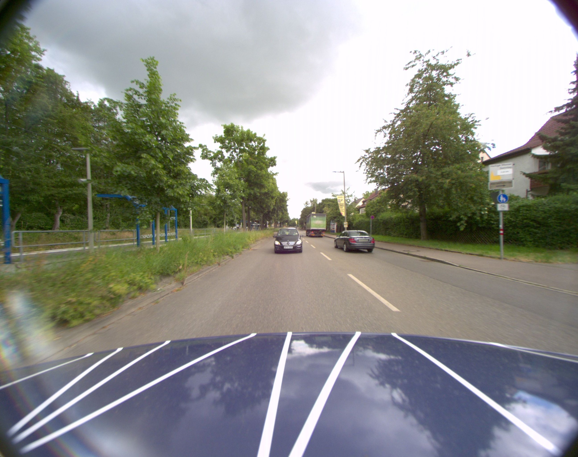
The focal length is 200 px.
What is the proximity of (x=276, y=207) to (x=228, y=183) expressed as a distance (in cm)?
2259

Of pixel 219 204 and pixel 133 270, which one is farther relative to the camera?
pixel 219 204

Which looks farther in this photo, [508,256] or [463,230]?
[463,230]

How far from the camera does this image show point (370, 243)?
36.9 ft

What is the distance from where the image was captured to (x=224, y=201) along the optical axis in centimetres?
1541

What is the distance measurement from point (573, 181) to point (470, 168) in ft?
13.7

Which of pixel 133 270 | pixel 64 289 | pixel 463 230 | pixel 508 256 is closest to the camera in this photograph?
pixel 64 289

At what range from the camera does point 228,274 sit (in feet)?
25.1

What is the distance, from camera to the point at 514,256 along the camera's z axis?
351 inches

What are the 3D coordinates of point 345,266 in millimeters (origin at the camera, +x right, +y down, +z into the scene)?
(2352, 1504, 8582)

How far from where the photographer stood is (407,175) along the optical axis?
13.7m

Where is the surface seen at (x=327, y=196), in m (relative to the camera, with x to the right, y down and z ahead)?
(10.81, -9.88, 59.34)

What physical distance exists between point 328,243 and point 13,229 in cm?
2488

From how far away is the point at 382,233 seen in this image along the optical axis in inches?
1137

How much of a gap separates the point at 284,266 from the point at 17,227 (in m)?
21.2

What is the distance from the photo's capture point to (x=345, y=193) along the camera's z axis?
4180cm

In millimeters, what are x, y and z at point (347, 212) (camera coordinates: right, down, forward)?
(11725, -3767, 41113)

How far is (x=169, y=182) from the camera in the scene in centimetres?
745

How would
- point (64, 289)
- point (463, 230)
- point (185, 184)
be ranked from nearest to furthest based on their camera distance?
1. point (64, 289)
2. point (185, 184)
3. point (463, 230)

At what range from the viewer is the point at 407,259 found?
35.4 ft

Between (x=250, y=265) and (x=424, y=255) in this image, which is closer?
(x=250, y=265)

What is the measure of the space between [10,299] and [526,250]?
18.2 meters

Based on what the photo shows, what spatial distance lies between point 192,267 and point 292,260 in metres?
5.06
